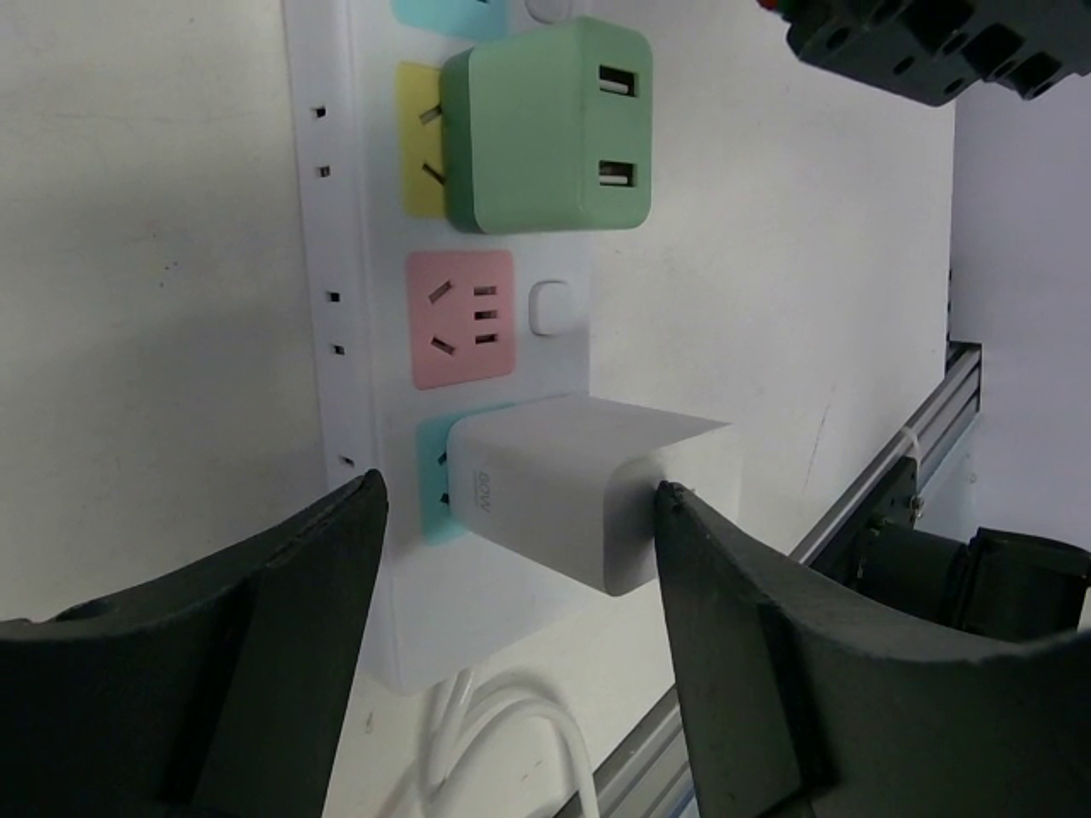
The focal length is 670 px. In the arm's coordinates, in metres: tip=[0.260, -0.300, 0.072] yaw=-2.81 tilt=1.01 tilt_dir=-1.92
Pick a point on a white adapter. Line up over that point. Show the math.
White adapter: at (554, 478)
Going straight down, the gripper lands at: (516, 492)
Error right in the image ≈ 0.004 m
Error up in the image ≈ 0.005 m
Image right, in the arm's axes = (cos(yaw), sin(yaw)) = (cos(-2.81), sin(-2.81)) = (-0.946, -0.326)
Image up, in the arm's axes = (-sin(yaw), cos(yaw)) = (0.326, -0.946)
Move = error right * image right + error up * image up = 0.004 * (-0.946, -0.326) + 0.005 * (0.326, -0.946) = (-0.002, -0.006) m
New position = tip + move = (0.260, -0.300) + (-0.002, -0.006) = (0.258, -0.306) m
Length of the move = sqrt((-0.002)^2 + (-0.006)^2) = 0.006 m
Lined up to begin with (within 0.02 m)? 0.006 < 0.02, so yes
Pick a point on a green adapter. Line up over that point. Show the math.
Green adapter: at (548, 106)
Going straight down, the gripper lands at: (516, 492)
Error right in the image ≈ 0.004 m
Error up in the image ≈ 0.082 m
Image right, in the arm's axes = (cos(yaw), sin(yaw)) = (cos(-2.81), sin(-2.81)) = (-0.946, -0.326)
Image up, in the arm's axes = (-sin(yaw), cos(yaw)) = (0.326, -0.946)
Move = error right * image right + error up * image up = 0.004 * (-0.946, -0.326) + 0.082 * (0.326, -0.946) = (0.023, -0.079) m
New position = tip + move = (0.260, -0.300) + (0.023, -0.079) = (0.283, -0.379) m
Length of the move = sqrt(0.023^2 + (-0.079)^2) = 0.082 m
Lined up to begin with (within 0.02 m)? 0.082 >= 0.02, so no
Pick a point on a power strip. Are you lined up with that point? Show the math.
Power strip: at (456, 597)
Going straight down, the gripper lands at: (516, 492)
Error right in the image ≈ 0.007 m (measured parallel to the ground, though from here the point appears left of the landing spot)
Error up in the image ≈ -0.037 m
Image right, in the arm's axes = (cos(yaw), sin(yaw)) = (cos(-2.81), sin(-2.81)) = (-0.946, -0.326)
Image up, in the arm's axes = (-sin(yaw), cos(yaw)) = (0.326, -0.946)
Move = error right * image right + error up * image up = 0.007 * (-0.946, -0.326) + (-0.037) * (0.326, -0.946) = (-0.019, 0.033) m
New position = tip + move = (0.260, -0.300) + (-0.019, 0.033) = (0.241, -0.267) m
Length of the move = sqrt((-0.019)^2 + 0.033^2) = 0.038 m
Lined up (within 0.02 m)? 0.038 >= 0.02, so no
